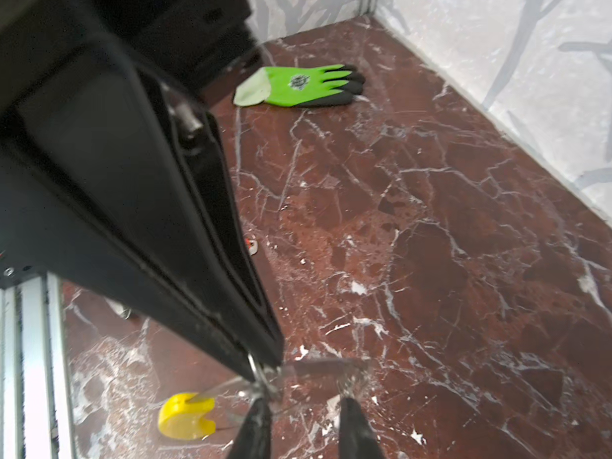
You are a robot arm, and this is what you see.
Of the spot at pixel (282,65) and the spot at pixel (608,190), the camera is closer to the spot at pixel (608,190).
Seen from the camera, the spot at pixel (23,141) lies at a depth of 6.2 cm.
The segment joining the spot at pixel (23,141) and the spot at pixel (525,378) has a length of 46.2 cm.
